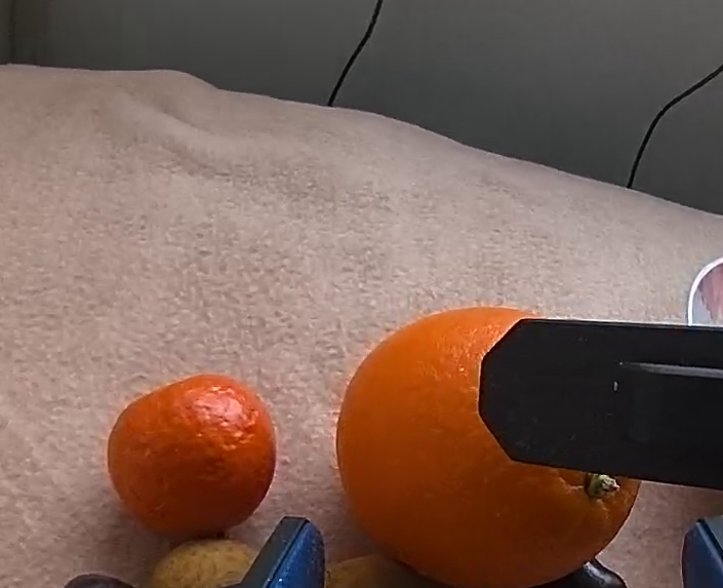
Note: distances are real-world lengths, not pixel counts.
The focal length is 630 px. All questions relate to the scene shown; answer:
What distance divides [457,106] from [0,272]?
33.5 cm

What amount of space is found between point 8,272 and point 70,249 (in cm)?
2.3

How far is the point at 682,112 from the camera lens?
0.43m

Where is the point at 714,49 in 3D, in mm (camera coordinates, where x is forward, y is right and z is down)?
(391, 249, -191)

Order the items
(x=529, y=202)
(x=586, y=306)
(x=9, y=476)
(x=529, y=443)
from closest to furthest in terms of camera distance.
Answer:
(x=529, y=443)
(x=9, y=476)
(x=586, y=306)
(x=529, y=202)

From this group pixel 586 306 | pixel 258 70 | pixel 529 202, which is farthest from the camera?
pixel 258 70

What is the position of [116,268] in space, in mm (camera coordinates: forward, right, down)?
(196, -81, -10)

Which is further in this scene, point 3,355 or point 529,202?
point 529,202

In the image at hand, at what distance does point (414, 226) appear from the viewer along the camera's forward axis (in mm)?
245

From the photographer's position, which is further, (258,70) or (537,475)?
(258,70)

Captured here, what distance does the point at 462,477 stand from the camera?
106 millimetres

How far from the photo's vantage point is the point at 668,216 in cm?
31.3

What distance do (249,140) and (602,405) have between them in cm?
22.2

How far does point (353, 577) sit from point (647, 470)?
0.261 ft

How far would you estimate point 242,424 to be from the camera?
0.435 feet

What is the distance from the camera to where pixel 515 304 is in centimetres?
22.7

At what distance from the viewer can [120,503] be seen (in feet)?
0.47

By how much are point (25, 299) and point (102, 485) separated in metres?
0.07

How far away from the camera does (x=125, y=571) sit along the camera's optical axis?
0.13 metres

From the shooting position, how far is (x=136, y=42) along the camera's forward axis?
40.8 cm

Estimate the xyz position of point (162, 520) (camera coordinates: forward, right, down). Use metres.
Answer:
(0.126, -0.045, 0.047)

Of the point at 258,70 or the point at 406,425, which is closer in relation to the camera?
the point at 406,425

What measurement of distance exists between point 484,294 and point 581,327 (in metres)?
0.16
